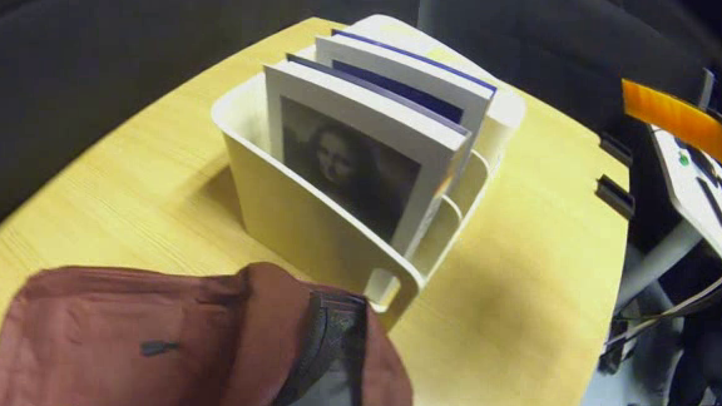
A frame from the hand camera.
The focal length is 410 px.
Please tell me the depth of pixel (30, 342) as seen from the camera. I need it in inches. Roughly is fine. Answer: 10 inches.
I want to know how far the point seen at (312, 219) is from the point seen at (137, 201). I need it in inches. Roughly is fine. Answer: 10 inches.
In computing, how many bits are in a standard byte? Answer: Eight bits
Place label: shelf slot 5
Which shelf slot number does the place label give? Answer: Slot 5
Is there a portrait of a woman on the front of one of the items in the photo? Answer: Yes, there is.
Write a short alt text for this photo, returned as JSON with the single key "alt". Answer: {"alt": "Books standing in a pale container on a wooden table, with a reddish-brown bag in the foreground"}
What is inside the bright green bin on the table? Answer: The bin is white or cream rather than green, and it holds books.
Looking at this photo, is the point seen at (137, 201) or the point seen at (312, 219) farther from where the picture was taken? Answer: The point seen at (137, 201).
